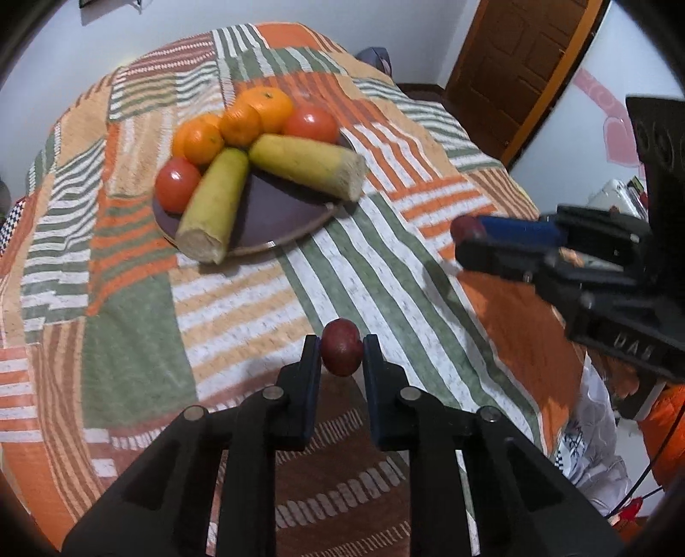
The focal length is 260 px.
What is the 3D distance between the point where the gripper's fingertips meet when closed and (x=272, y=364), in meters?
0.047

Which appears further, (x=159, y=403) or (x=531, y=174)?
(x=531, y=174)

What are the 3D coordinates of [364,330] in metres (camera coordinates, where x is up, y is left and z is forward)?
(-0.034, -0.013, 0.162)

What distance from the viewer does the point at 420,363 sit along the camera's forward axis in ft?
0.502

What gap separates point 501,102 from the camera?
1.302 metres

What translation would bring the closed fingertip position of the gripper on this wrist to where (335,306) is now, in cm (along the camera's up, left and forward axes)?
(1.5, 0.5, 3.7)

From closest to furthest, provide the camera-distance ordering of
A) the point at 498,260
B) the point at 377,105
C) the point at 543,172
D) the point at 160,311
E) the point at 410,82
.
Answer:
the point at 498,260
the point at 160,311
the point at 377,105
the point at 543,172
the point at 410,82

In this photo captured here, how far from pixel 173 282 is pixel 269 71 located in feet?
1.157

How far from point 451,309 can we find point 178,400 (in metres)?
0.191

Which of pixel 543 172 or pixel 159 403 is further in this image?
pixel 543 172

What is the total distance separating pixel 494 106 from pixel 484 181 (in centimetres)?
181.8

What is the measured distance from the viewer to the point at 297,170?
178 mm

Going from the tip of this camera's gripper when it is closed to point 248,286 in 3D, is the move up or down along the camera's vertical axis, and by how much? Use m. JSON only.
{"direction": "up", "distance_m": 0.028}

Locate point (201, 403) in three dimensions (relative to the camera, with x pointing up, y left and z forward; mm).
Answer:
(-75, 84, 126)

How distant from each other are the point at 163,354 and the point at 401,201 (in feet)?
0.730

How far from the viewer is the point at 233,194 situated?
0.161 m

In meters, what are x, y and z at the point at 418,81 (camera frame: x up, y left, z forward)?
(1.515, -0.585, 1.576)

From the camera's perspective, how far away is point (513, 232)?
0.120 metres

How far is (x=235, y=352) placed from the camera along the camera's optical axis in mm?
147

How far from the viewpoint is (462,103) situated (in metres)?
1.589

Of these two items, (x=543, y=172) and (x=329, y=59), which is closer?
(x=329, y=59)

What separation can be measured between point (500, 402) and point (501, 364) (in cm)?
3.0

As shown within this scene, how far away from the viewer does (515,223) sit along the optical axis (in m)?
0.119

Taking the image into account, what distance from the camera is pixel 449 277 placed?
0.608 ft

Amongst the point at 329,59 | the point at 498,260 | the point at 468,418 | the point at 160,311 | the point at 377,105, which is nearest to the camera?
the point at 468,418

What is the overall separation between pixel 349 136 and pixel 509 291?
0.716 ft

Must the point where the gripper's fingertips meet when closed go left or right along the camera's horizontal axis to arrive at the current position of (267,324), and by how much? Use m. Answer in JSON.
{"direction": "left", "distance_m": 0.048}
